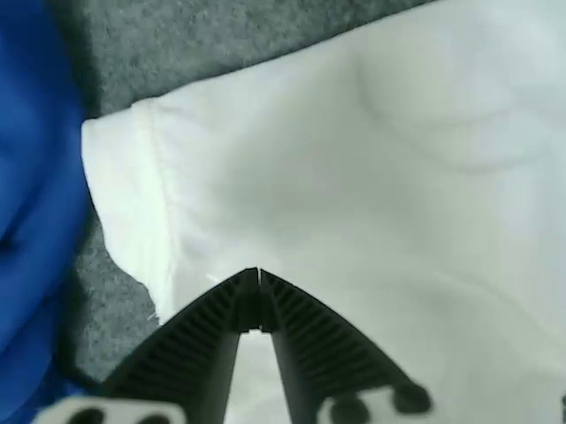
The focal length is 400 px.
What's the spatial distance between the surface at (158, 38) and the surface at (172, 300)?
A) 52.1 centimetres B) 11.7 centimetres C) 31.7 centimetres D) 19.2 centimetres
B) 11.7 centimetres

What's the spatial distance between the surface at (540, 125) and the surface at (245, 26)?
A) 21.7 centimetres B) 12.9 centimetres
B) 12.9 centimetres

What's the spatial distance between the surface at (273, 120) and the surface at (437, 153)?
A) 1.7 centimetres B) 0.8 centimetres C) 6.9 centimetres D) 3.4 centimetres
C) 6.9 centimetres

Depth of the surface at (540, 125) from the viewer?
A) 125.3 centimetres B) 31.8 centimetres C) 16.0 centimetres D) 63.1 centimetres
C) 16.0 centimetres

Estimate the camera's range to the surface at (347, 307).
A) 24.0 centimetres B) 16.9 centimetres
B) 16.9 centimetres

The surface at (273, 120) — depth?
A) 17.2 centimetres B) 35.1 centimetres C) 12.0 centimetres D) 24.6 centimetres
A) 17.2 centimetres

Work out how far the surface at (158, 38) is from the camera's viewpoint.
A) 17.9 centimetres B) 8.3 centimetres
A) 17.9 centimetres

